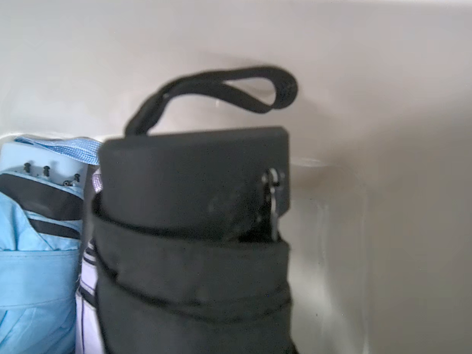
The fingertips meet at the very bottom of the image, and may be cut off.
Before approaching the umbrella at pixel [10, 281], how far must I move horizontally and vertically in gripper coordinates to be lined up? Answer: left: 11.8 centimetres / down: 2.1 centimetres
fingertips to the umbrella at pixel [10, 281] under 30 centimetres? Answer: yes
